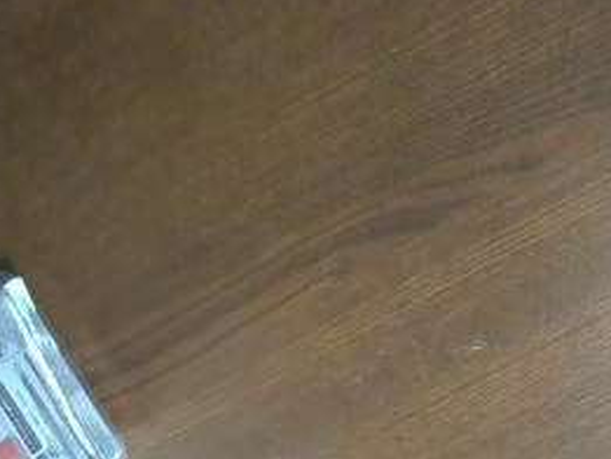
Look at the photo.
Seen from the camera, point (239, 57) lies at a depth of 33.5 cm.
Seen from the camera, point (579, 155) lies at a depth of 31.2 cm.
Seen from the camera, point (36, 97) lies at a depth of 35.6 cm.
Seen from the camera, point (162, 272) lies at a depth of 35.9 cm.
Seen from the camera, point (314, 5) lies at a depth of 32.5 cm.
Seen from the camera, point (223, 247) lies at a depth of 35.1 cm.
